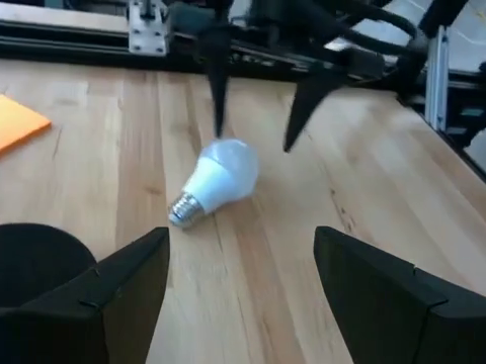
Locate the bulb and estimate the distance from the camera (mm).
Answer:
(214, 181), 274 mm

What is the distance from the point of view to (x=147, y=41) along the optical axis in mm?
453

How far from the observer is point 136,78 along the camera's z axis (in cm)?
42.5

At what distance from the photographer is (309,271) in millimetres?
280

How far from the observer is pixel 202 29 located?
249 millimetres

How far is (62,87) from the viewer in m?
0.377

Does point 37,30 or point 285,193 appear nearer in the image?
point 285,193

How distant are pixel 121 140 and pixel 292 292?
8.89 inches

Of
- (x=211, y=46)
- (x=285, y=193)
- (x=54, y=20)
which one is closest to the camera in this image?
(x=211, y=46)

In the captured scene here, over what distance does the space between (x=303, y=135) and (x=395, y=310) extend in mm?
363

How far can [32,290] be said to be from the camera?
0.595 feet

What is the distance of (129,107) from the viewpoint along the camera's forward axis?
0.379 metres

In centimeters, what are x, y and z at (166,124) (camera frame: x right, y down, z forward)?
(-8.8, -6.6, 37.2)

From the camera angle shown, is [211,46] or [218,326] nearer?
[218,326]

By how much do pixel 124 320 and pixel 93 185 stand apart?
0.251 m

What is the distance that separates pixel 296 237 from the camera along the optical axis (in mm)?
304

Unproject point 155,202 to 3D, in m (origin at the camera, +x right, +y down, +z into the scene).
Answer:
(-0.080, 0.019, 0.292)
